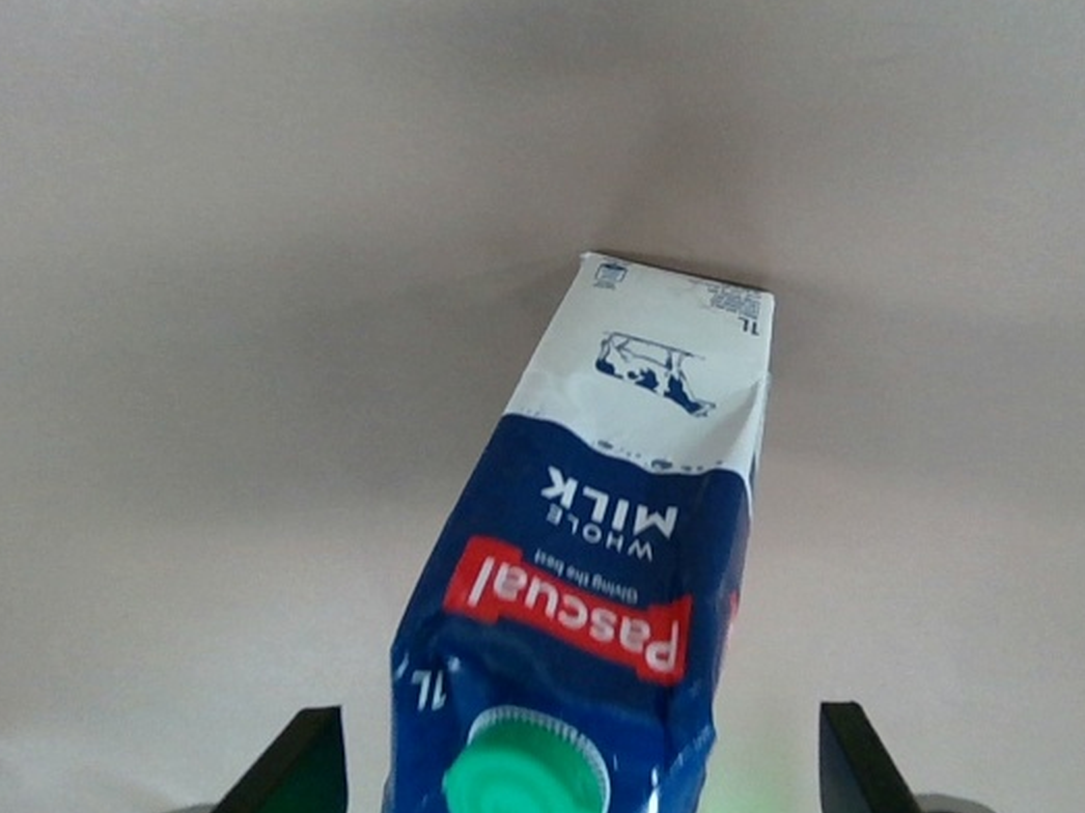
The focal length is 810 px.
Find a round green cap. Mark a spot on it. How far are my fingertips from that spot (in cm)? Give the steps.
Where the fingertips would meet: pixel (582, 716), depth: about 16.4 cm
Round green cap: pixel (527, 785), depth: about 15.6 cm
Ahead = object depth - fingertip depth = 15.6 - 16.4 = -0.8 cm
Right of the fingertips: about -1.0 cm
Down from the fingertips: about 1.1 cm
Distance = sqrt(ahead^2 + right^2 + down^2) = sqrt((-0.8)^2 + (-1.0)^2 + 1.1^2) = 1.7 cm
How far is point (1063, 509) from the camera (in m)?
0.34
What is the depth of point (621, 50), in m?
0.27
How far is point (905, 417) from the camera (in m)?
0.33
